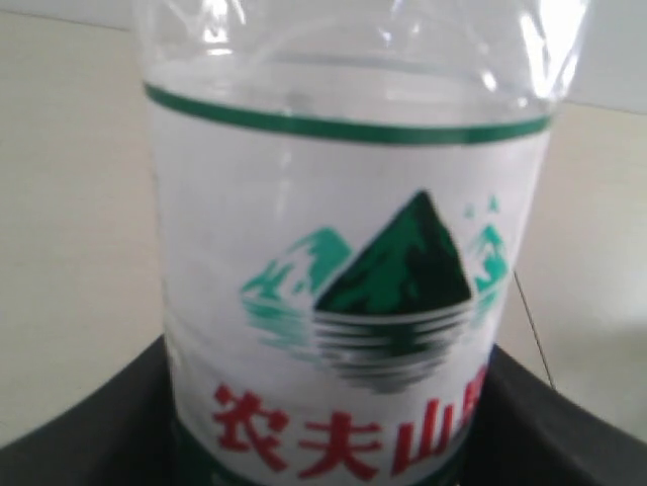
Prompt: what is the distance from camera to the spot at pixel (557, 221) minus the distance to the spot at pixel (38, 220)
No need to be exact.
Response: 14 cm.

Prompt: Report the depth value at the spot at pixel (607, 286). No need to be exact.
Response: 51 cm.

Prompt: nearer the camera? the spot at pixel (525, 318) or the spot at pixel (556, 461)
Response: The spot at pixel (556, 461).

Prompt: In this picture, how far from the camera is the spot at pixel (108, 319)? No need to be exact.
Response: 37 cm.

